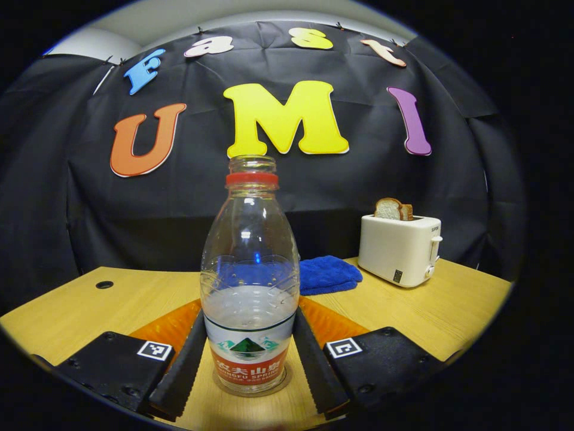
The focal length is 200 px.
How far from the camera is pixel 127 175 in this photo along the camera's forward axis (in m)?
0.428

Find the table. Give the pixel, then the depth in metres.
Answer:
(121, 299), 0.255 metres

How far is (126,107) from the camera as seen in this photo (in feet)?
1.388

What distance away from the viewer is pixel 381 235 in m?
0.414

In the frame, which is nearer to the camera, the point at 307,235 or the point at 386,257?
the point at 386,257

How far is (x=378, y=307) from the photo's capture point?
289 mm

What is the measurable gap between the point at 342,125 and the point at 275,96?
22.3cm

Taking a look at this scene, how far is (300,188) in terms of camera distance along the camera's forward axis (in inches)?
19.55

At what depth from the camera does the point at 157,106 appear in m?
0.448

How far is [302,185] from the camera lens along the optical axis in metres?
0.497

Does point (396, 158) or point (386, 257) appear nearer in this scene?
point (386, 257)

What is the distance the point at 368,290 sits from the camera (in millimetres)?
363

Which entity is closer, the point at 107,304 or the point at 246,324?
the point at 246,324

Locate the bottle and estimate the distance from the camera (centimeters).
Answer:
(250, 281), 8.7 centimeters

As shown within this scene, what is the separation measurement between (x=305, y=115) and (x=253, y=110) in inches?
6.05

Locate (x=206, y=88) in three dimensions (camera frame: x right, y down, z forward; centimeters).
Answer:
(-24.0, -49.1, 46.4)

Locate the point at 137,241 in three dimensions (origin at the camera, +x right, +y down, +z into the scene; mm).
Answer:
(-453, 91, 449)

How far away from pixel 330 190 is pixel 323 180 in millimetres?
35

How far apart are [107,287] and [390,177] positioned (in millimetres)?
868
